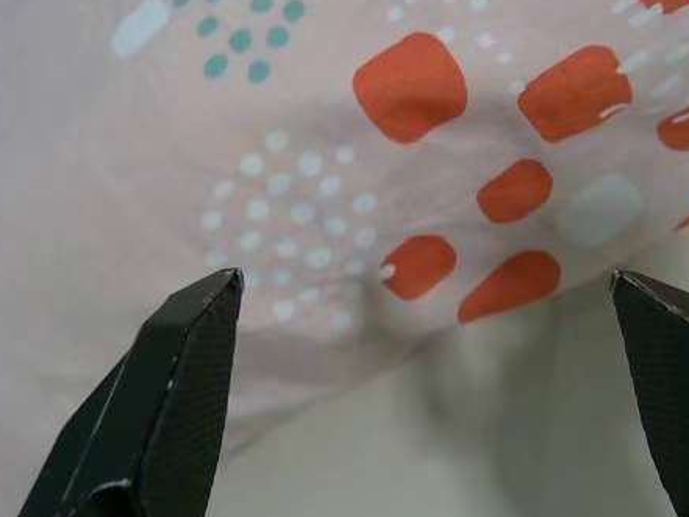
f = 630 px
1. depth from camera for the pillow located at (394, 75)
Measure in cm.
17.4 cm.
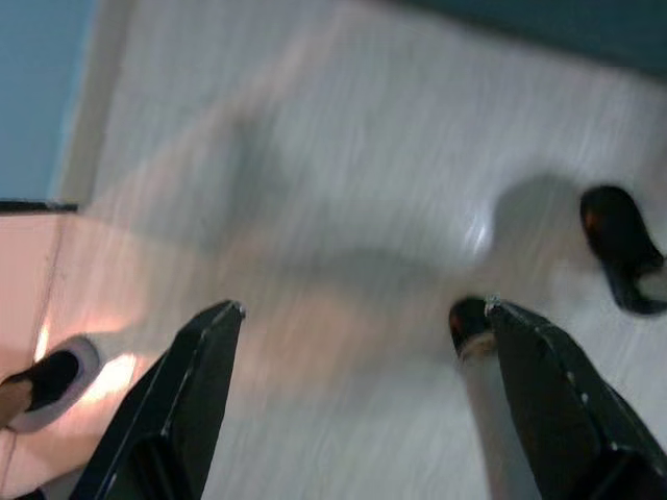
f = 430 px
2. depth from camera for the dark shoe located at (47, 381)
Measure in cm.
67.5 cm.
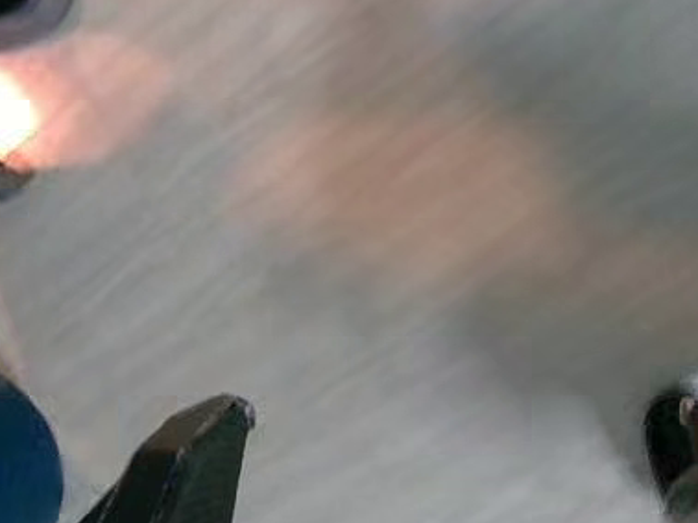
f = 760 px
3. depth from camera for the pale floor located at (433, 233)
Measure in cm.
65.4 cm.
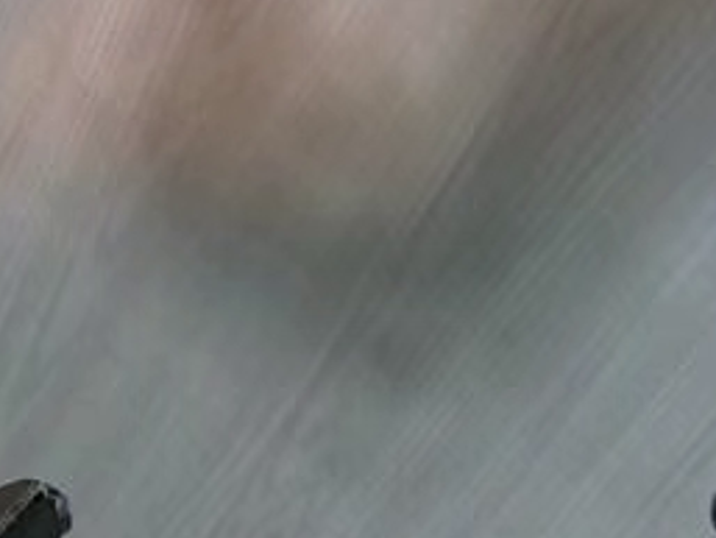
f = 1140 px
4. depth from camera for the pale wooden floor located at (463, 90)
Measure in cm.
47.8 cm.
